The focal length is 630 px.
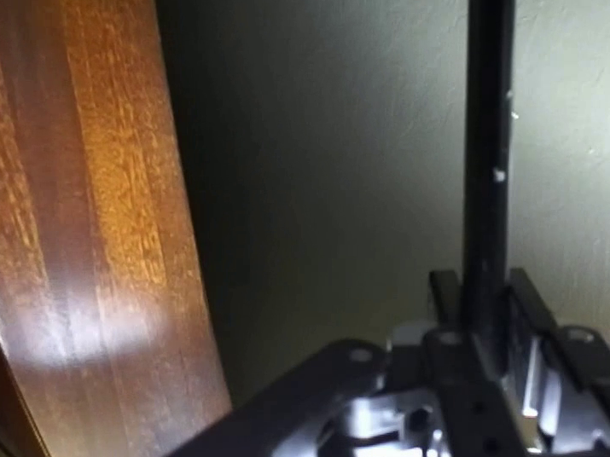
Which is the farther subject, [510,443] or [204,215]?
[204,215]

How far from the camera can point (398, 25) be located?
462mm

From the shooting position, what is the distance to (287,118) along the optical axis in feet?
1.883

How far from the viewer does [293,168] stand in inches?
22.97

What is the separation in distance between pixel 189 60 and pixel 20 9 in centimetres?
41.6

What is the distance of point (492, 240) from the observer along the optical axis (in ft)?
0.480

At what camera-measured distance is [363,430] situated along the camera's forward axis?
0.120 meters

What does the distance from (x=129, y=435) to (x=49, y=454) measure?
0.036 m

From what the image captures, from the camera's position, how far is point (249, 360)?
2.344 ft

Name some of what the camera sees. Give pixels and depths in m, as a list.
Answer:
- thin black stem [491,101]: 0.143 m

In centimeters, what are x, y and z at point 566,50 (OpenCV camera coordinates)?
(15.9, -10.9, 37.1)

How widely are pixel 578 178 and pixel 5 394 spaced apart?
0.333 m

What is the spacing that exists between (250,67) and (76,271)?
0.356 meters

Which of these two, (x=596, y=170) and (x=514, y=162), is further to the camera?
(x=514, y=162)

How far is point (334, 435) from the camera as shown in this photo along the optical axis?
11.8cm

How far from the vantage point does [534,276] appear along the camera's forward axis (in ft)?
1.359

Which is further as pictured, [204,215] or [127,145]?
[204,215]

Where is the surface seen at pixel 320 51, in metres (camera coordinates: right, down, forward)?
(0.014, -0.148, 0.527)
